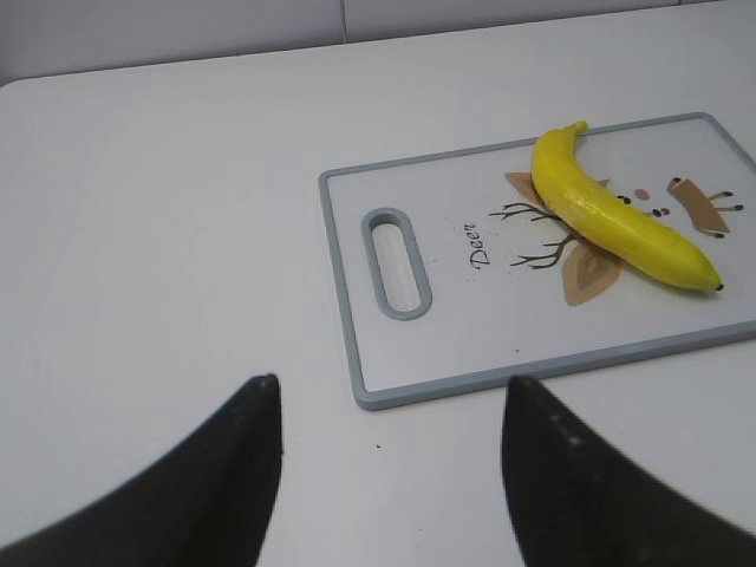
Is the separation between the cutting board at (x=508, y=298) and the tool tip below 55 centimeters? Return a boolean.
true

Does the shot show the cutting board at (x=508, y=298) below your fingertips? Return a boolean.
false

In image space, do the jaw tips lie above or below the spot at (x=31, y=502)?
above

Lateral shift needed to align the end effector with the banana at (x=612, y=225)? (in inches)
right 6.3 inches

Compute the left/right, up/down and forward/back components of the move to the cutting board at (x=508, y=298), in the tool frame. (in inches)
right 3.5 inches, down 3.8 inches, forward 11.2 inches

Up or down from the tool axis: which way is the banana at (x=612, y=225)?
down

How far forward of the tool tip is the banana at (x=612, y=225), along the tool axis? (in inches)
around 11.7 inches

